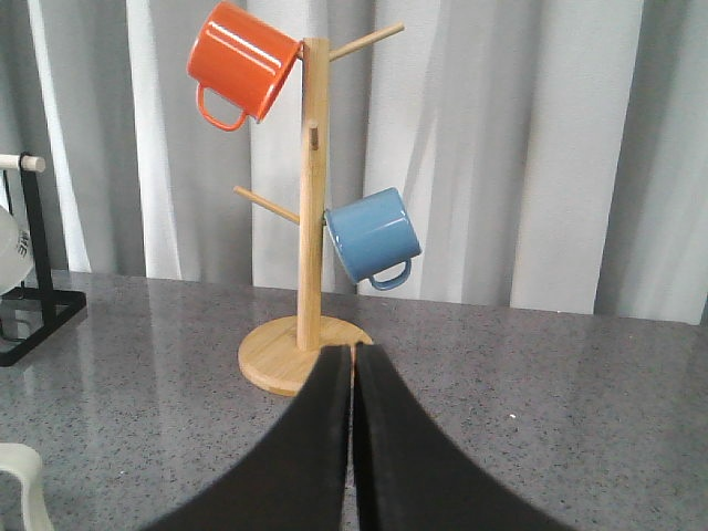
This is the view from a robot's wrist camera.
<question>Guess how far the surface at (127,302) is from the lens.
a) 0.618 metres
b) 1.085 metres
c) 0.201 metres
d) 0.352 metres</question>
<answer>a</answer>
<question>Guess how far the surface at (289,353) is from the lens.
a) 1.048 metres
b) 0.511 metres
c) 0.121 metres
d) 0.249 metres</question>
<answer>b</answer>
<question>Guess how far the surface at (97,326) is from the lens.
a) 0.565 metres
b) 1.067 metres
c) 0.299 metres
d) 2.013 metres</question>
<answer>a</answer>
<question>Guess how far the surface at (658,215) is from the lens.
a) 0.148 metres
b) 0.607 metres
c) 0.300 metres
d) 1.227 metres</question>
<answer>b</answer>
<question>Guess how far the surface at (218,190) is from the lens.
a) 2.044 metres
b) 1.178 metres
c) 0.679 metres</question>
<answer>c</answer>
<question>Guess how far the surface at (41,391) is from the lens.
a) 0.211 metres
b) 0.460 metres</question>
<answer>b</answer>
